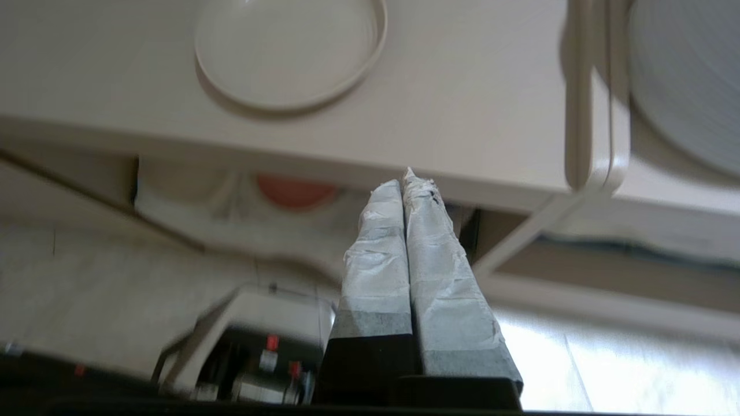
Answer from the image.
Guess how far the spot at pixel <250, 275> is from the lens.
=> Around 40.7 in.
